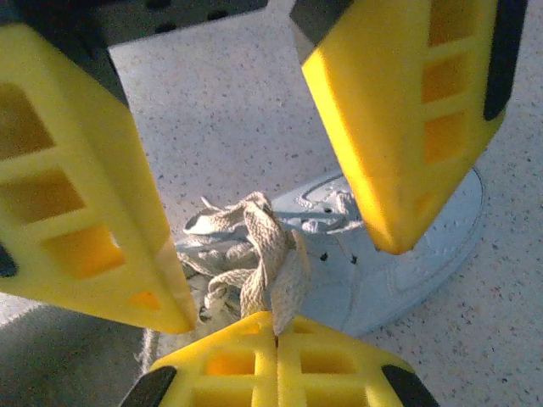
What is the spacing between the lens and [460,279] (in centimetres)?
20.1

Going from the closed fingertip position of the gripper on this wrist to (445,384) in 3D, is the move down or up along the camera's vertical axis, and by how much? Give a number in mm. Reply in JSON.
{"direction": "down", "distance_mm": 60}

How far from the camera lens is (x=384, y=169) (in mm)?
75

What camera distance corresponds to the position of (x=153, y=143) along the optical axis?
278 mm

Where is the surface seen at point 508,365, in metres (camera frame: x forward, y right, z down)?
(0.176, 0.126, 0.085)

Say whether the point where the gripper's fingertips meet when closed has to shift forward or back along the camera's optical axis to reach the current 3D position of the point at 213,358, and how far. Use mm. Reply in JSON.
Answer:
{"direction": "back", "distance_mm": 23}

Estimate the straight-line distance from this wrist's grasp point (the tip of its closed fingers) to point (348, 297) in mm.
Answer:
56

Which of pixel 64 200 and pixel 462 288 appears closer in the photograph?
pixel 64 200

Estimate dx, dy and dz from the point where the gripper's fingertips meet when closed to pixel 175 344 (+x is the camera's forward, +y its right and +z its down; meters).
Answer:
(0.007, -0.031, 0.007)

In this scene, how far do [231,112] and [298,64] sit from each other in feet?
0.276

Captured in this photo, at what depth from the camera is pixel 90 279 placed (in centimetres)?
6.1

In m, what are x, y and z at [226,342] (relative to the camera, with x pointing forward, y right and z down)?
(0.074, -0.010, 0.030)

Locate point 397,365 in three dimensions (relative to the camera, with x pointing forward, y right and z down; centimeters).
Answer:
(6.3, 2.4, 3.0)

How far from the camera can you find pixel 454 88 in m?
0.066

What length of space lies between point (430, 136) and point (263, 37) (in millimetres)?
311

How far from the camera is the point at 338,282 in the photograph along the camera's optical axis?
0.448 ft

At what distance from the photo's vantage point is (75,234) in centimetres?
6.0

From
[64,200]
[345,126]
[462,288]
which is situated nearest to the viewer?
[64,200]

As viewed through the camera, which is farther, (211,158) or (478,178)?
(211,158)

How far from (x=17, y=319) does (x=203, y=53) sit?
28.7 centimetres

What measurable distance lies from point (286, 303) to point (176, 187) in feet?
0.637

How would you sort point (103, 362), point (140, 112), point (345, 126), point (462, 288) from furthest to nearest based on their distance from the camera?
point (140, 112), point (462, 288), point (103, 362), point (345, 126)

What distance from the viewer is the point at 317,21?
0.264 feet

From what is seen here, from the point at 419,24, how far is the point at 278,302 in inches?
2.50

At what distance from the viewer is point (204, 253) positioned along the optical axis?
0.353ft

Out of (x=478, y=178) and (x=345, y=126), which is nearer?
(x=345, y=126)

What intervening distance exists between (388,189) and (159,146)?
237 mm
